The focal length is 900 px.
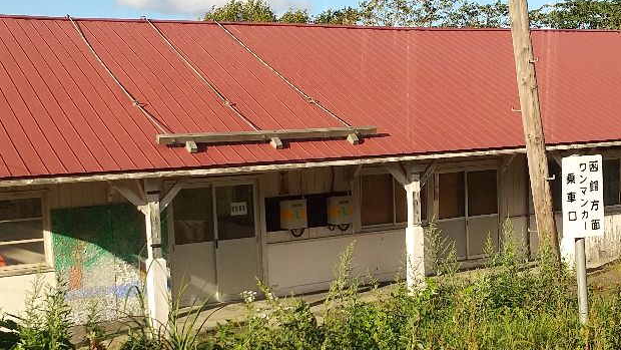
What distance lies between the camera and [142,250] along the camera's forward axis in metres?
12.8

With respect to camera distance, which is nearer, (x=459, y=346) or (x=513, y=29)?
(x=459, y=346)

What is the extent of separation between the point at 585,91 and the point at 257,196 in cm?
768

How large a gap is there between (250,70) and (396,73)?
288 cm

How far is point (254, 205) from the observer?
46.0ft

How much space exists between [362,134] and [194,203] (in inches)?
107

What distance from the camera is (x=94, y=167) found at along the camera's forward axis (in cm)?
1115

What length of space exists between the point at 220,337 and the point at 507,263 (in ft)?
11.7

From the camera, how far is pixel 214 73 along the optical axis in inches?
592

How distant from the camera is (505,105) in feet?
53.3

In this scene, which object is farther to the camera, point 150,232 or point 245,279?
point 245,279

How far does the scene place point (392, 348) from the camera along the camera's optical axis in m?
7.31

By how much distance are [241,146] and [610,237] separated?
844cm

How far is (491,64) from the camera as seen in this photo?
18257 mm

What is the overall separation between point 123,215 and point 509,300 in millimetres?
5917

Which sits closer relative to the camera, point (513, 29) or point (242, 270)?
point (513, 29)

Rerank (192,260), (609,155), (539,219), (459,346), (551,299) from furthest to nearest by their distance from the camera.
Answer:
(609,155), (192,260), (539,219), (551,299), (459,346)

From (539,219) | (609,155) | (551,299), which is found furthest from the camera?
(609,155)

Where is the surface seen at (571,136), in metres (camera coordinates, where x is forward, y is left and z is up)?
(15.44, -4.48, 0.65)

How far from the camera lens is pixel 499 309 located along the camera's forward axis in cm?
876

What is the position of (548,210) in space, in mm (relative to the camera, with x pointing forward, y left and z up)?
(11434, -3039, -448)

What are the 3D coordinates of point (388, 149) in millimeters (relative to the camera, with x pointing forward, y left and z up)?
(13324, -1147, 366)

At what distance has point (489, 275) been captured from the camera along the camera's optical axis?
30.1 ft
